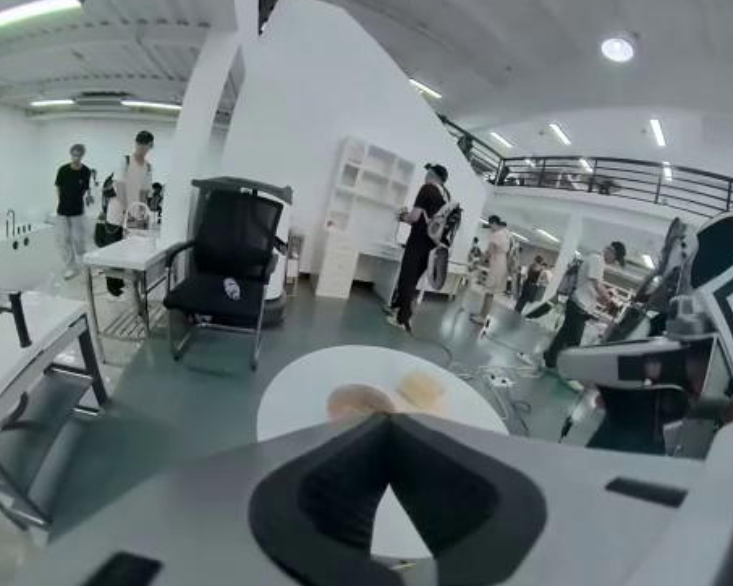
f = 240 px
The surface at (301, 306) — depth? I'd say 246 cm.
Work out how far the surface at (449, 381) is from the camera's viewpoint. Estimated at 59 cm.
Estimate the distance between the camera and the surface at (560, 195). Roughly 418 cm from the viewpoint.
